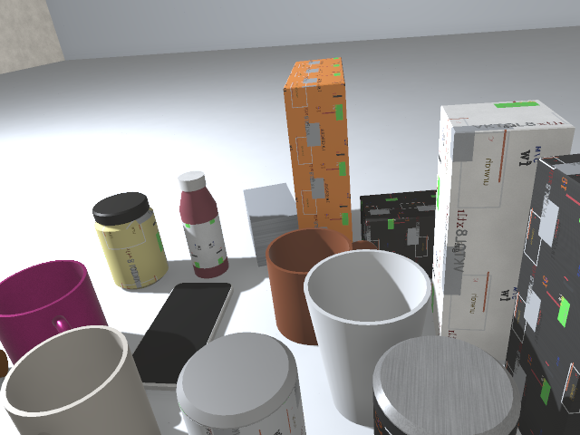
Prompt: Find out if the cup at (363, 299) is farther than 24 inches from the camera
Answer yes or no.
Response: No.

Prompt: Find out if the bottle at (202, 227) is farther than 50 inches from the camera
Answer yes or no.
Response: No.

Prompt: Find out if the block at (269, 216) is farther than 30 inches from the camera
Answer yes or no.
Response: No.

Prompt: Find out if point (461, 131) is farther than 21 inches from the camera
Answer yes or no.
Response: No.

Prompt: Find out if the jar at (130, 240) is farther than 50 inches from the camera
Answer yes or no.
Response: No.

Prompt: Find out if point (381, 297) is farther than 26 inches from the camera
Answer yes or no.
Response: No.

